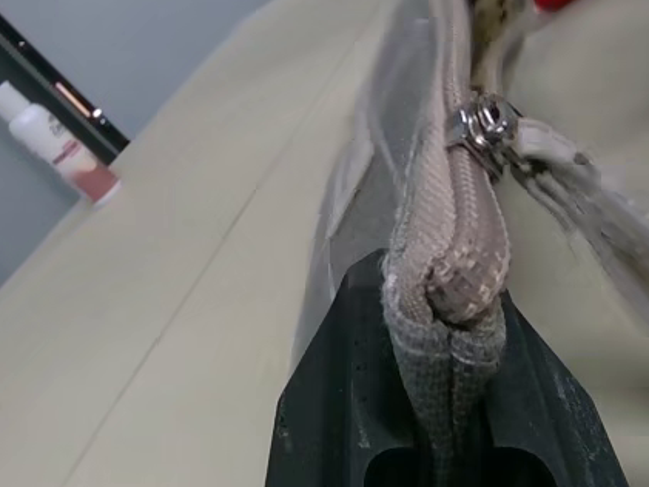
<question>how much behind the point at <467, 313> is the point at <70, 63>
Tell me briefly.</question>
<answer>31.5 inches behind.</answer>
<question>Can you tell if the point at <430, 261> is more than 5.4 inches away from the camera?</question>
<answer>Nope</answer>
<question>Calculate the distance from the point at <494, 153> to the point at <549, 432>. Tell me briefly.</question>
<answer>Somewhere around 1.5 inches.</answer>
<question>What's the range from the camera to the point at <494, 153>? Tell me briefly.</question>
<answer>It's roughly 3.2 inches from the lens.</answer>
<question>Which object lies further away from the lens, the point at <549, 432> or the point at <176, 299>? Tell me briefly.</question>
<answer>The point at <176, 299>, it's more distant.</answer>
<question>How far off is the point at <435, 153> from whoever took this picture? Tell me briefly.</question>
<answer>3.1 inches from the camera.</answer>
